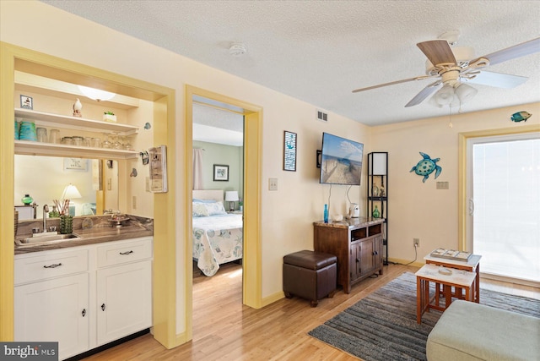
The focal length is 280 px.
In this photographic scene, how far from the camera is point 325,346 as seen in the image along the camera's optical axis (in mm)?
2309

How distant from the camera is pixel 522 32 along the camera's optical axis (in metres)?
1.97

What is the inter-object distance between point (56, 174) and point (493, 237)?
5.43 metres

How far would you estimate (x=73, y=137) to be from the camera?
255cm

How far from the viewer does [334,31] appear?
1973 mm

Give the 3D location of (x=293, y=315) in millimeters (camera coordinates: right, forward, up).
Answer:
(234, 2857, -1363)

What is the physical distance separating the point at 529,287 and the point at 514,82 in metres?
3.07

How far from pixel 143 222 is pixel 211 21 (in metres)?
1.89

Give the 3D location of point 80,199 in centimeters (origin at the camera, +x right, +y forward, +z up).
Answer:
(-189, 283, -19)

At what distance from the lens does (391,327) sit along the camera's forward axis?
8.54 ft

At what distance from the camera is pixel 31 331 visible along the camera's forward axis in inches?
71.7

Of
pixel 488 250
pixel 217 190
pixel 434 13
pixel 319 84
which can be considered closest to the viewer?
pixel 434 13

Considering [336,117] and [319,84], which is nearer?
[319,84]

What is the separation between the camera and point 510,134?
3879 mm

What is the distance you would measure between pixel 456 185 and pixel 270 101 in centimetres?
315

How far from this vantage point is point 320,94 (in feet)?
10.9

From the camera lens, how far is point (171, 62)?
90.7 inches

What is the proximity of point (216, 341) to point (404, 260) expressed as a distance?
3.58m

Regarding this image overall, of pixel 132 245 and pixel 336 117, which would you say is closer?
pixel 132 245

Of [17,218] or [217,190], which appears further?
[217,190]

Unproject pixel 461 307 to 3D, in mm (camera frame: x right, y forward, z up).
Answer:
(1377, 2031, -908)

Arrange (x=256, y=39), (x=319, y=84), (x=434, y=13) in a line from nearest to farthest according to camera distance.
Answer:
(x=434, y=13)
(x=256, y=39)
(x=319, y=84)

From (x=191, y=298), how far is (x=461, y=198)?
4.01 meters
